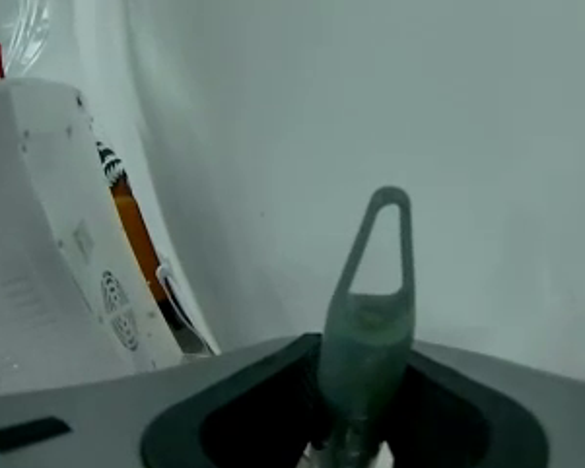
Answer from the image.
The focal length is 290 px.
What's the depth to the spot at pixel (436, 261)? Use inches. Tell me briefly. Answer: Maybe 4.4 in.
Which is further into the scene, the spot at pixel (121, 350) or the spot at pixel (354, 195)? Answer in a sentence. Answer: It's the spot at pixel (121, 350).
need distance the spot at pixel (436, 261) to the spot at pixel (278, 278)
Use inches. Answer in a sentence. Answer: It's about 5.8 in.
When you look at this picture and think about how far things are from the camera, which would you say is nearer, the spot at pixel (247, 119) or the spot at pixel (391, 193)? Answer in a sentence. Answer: It looks like the spot at pixel (391, 193) is nearer.
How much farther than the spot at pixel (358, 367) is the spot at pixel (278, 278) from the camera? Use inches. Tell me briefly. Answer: Around 6.1 in deeper.
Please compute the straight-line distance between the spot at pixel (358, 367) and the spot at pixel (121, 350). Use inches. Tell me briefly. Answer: 14.5 in
